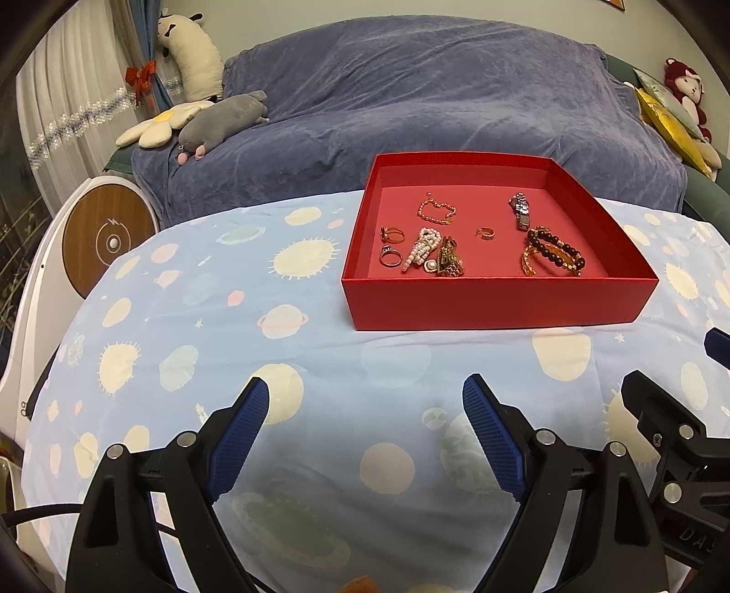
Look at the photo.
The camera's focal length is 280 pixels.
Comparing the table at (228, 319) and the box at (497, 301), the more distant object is the table.
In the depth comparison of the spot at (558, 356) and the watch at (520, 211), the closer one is the spot at (558, 356).
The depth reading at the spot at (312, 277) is 25 centimetres.
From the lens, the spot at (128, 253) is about 36 centimetres away.
